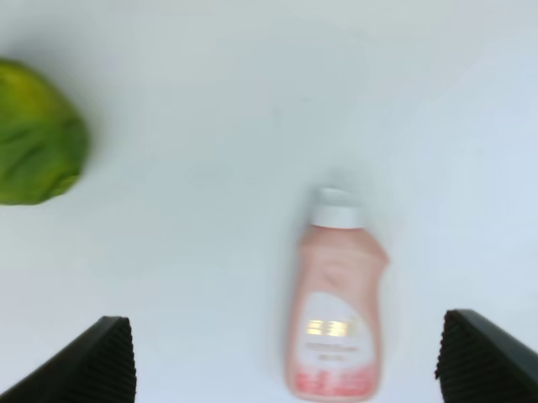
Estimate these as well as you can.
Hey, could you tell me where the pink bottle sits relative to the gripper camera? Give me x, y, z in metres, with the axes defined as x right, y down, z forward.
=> (0.035, 0.074, 0.270)
